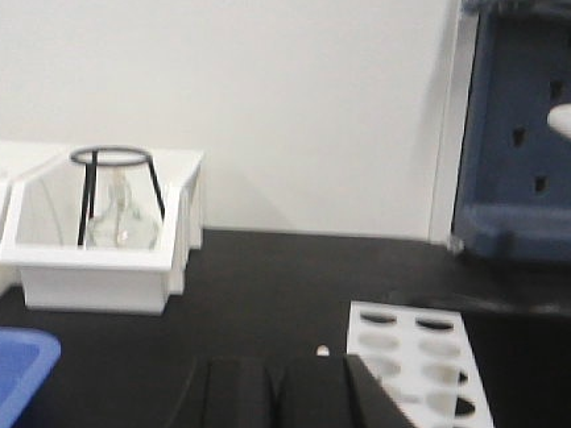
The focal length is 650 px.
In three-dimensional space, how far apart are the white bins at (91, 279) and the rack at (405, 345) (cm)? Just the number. 33.2
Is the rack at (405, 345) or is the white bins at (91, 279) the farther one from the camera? white bins
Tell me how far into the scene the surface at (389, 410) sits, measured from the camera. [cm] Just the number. 9.6
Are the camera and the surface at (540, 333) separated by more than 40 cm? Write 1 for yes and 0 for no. 1
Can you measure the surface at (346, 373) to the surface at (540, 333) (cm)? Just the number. 56.4
